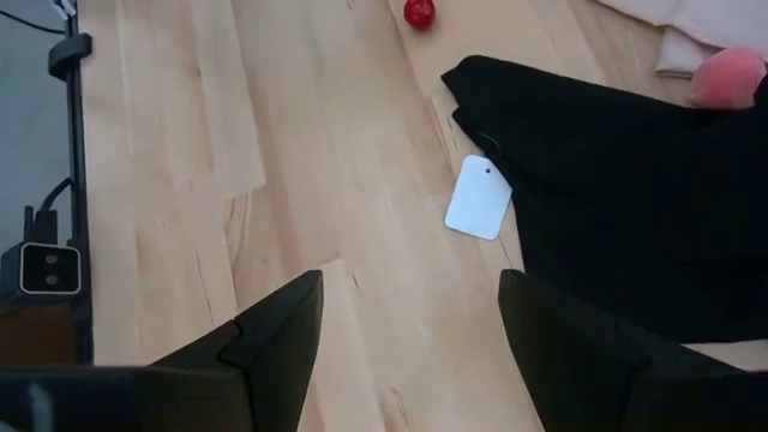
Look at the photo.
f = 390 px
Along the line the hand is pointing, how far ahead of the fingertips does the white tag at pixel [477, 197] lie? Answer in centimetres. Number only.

15.2

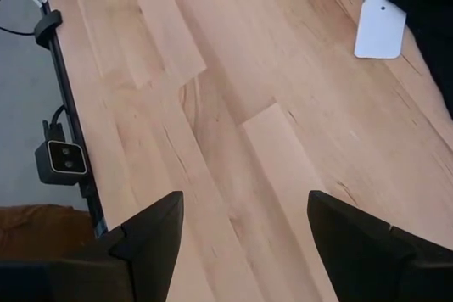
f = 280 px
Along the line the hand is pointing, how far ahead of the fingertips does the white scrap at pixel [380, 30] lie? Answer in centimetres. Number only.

16.4

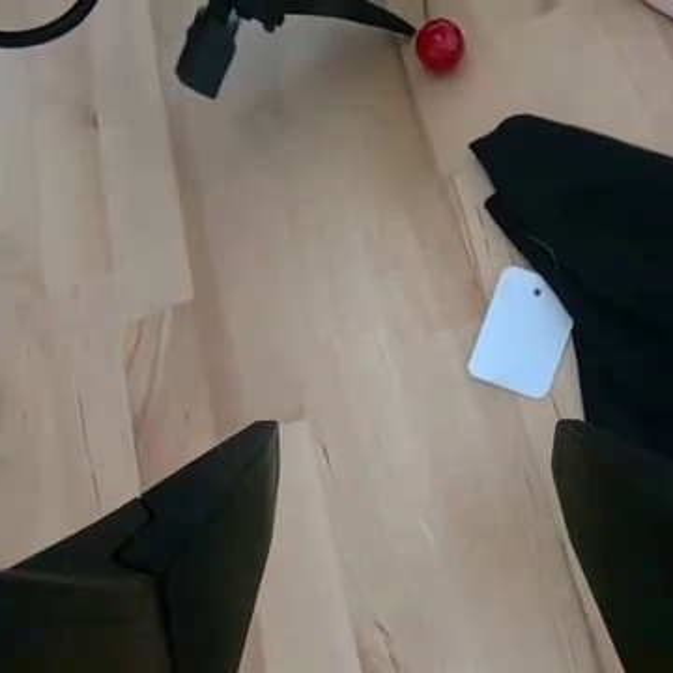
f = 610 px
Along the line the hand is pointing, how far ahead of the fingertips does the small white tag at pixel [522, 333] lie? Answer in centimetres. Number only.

15.1

